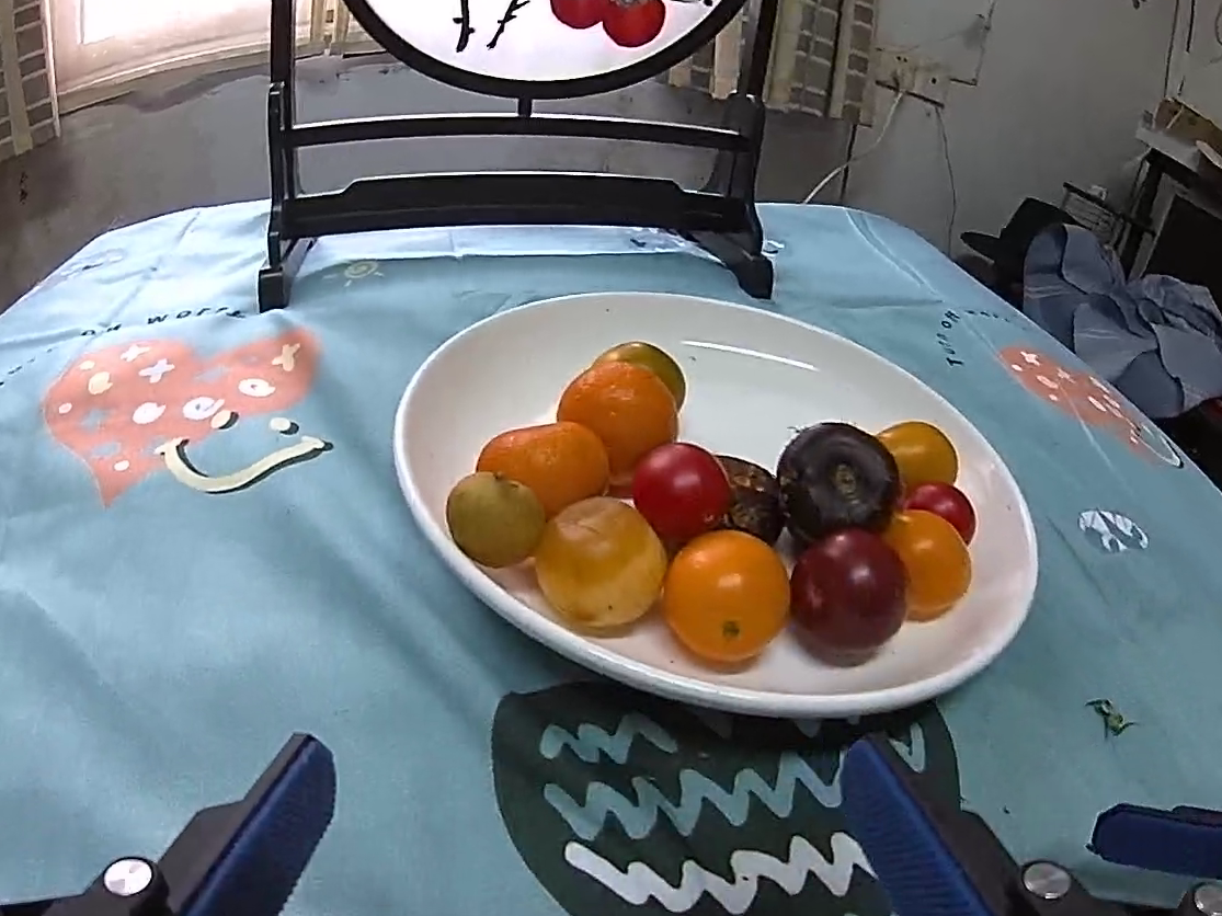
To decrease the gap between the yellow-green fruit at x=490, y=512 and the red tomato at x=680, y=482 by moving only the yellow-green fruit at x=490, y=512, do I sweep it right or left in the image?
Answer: right
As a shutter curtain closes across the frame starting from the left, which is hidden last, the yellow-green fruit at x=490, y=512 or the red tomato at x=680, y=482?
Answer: the red tomato
